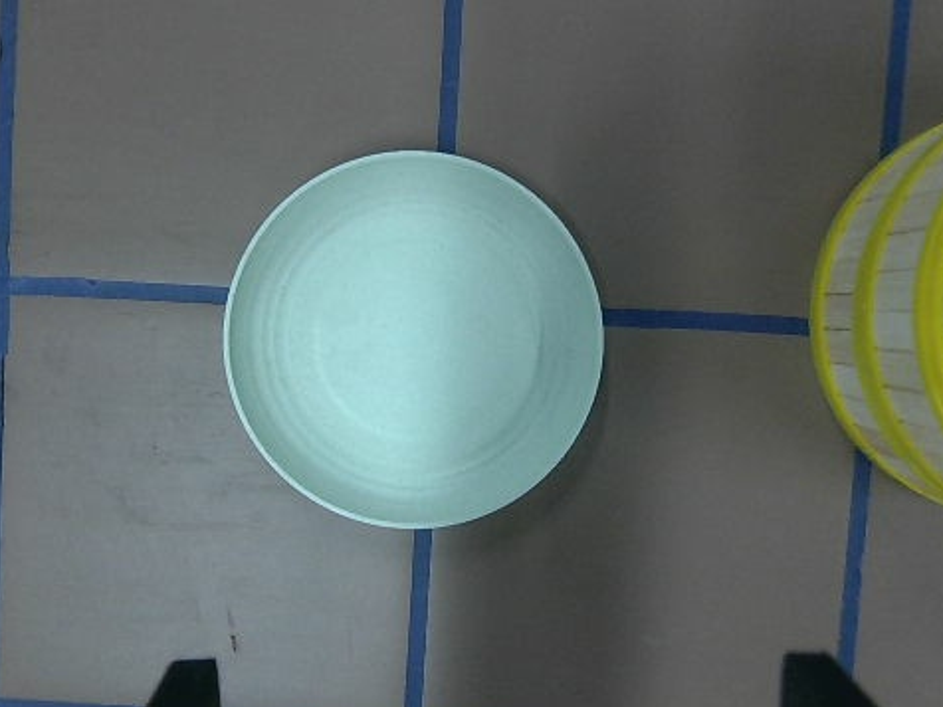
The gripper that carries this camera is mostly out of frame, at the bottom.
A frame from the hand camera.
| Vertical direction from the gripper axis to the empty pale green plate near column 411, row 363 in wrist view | up |
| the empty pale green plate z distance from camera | 50.8 centimeters |
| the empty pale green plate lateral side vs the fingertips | left |
